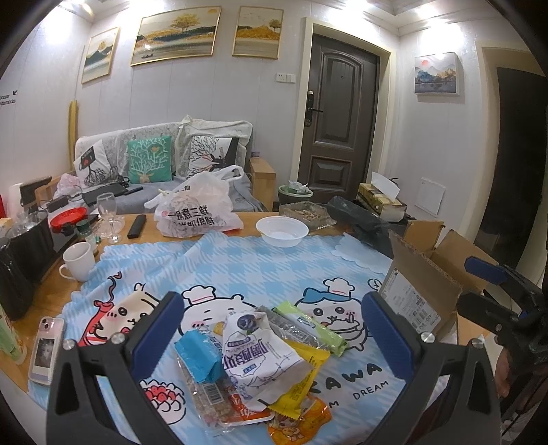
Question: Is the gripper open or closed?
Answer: Open

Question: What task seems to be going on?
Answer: Picking up packets from a table

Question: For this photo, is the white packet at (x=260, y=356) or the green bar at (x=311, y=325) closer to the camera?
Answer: white packet

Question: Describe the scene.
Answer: A cluttered table with a cartoon-print cloth holds a pile of colourful packets, with a cardboard box on the right and a white bag and bowl behind. Around them are a mug, bottles and other household items. In the background are a sofa with cushions, a dark door and framed landscape pictures on pale walls.

